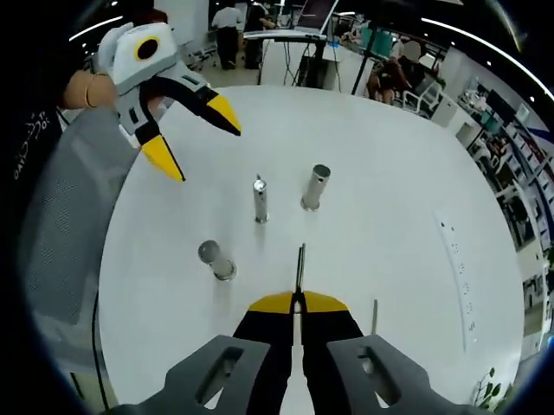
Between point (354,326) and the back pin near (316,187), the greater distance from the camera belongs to the back pin near (316,187).
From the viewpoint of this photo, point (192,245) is 0.20 m away.
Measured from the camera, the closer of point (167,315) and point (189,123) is point (167,315).
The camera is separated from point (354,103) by 0.46 m.
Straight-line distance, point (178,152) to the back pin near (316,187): 0.25 m.
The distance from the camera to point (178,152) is 0.28 m.
